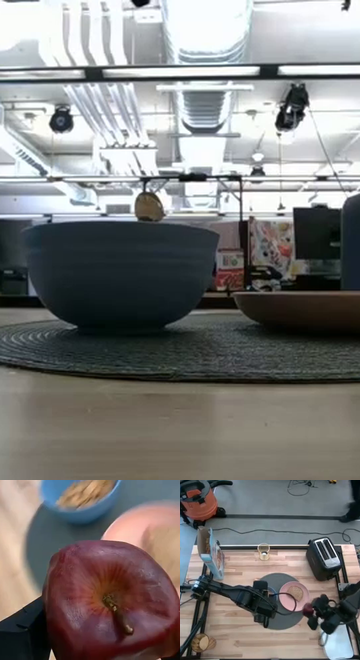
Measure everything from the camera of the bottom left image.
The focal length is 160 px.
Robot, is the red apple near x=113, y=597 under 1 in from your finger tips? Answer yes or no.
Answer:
no
